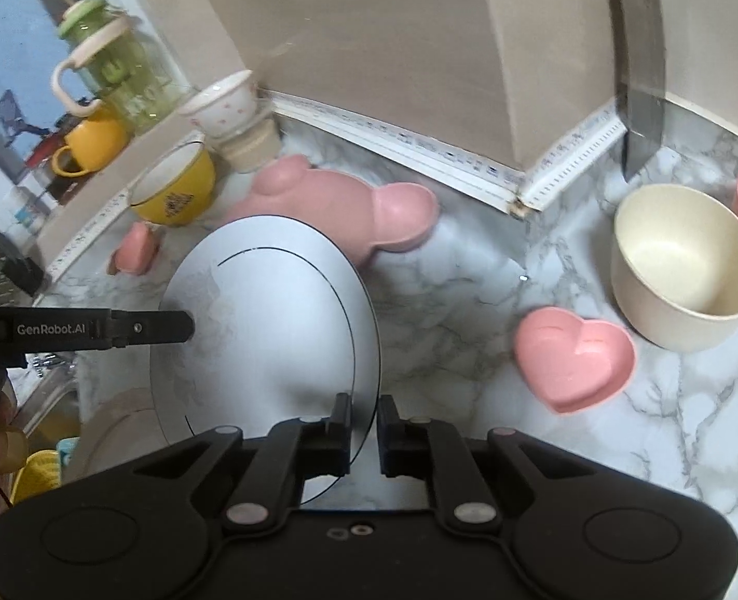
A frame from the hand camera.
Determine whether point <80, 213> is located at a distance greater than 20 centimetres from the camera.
Yes.

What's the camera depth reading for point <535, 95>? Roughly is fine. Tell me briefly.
The distance from the camera to point <535, 95> is 20 centimetres.

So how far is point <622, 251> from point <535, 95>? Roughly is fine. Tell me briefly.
The distance of point <622, 251> from point <535, 95> is about 11 centimetres.

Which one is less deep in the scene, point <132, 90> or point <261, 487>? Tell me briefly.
Checking point <132, 90> against point <261, 487>, the one with less depth is point <261, 487>.

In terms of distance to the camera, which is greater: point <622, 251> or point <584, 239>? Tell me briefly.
For point <622, 251> versus point <584, 239>, the deeper object is point <584, 239>.

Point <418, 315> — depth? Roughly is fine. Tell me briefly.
From the viewpoint of this photo, point <418, 315> is 28 centimetres away.

